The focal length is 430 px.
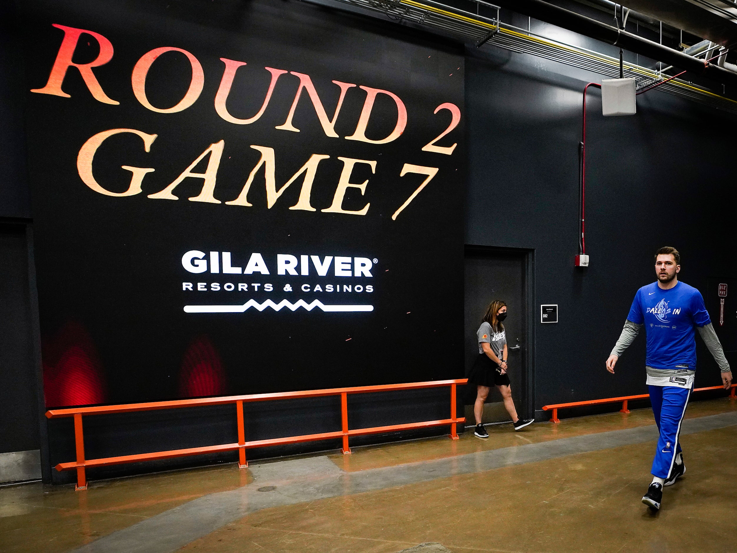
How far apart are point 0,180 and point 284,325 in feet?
9.02

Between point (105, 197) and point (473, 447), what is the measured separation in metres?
4.45

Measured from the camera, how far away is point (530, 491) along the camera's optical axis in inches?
141

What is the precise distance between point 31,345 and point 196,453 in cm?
180

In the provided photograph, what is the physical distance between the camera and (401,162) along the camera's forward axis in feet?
16.3

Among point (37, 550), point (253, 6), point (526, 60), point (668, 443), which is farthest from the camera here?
point (526, 60)

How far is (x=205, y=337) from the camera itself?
414 centimetres

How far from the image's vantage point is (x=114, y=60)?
12.5 feet

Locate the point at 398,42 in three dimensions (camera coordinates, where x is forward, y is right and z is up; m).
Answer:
(4.92, 0.34, 2.65)

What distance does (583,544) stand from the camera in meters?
2.76

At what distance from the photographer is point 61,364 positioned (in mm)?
3641

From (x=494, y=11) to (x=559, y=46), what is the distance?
3.07 ft

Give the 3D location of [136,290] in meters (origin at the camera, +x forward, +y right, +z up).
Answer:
(3.91, -2.13, -0.13)

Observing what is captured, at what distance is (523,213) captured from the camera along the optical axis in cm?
580

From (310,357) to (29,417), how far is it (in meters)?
2.62

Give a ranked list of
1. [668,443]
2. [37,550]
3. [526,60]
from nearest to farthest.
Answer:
[37,550]
[668,443]
[526,60]

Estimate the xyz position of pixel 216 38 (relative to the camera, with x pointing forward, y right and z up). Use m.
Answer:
(4.15, -1.48, 2.30)

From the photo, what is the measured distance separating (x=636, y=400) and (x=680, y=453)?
3379 millimetres

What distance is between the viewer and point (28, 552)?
263 centimetres

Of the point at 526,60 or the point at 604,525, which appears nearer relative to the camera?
the point at 604,525

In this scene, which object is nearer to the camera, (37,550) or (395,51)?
(37,550)

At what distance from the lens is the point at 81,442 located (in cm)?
358
